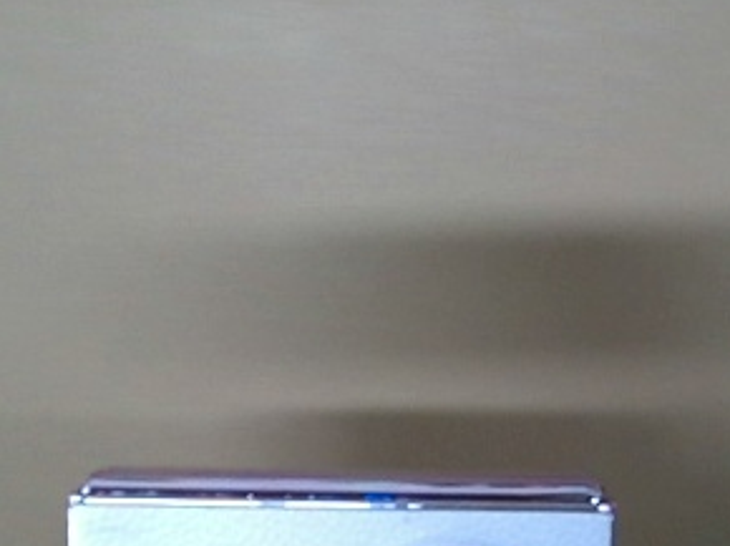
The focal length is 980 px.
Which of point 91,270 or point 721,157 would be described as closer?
point 721,157

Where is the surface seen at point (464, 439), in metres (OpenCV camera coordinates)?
(0.022, 0.037, 0.218)

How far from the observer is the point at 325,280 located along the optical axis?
0.709 feet

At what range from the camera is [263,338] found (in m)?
0.220

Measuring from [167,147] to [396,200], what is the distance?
0.169ft

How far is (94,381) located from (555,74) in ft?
0.406

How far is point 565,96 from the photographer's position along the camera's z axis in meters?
0.204

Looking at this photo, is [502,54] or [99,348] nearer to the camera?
[502,54]

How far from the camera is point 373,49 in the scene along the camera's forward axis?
0.208m

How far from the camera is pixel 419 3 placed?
20.5 centimetres

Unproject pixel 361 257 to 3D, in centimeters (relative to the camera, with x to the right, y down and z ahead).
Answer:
(-0.1, -0.3, 21.5)

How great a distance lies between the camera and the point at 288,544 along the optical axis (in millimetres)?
125

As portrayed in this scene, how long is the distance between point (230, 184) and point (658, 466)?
0.113 m

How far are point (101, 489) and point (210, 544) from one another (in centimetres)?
1.6

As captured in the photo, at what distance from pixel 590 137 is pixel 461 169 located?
28 mm

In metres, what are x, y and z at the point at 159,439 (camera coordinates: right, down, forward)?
(-0.047, 0.038, 0.226)

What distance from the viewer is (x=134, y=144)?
0.217 meters

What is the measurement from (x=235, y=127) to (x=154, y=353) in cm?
5.4

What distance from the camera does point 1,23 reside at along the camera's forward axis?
0.712ft

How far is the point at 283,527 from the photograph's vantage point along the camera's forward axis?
12.5 centimetres
